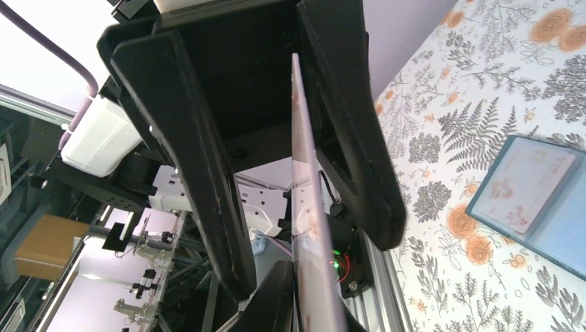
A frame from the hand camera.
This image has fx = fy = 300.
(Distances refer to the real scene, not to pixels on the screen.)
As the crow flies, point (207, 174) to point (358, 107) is 4.1 centimetres.
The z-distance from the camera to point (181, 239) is 341.1 centimetres.
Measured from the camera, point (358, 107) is 7.7 centimetres away.
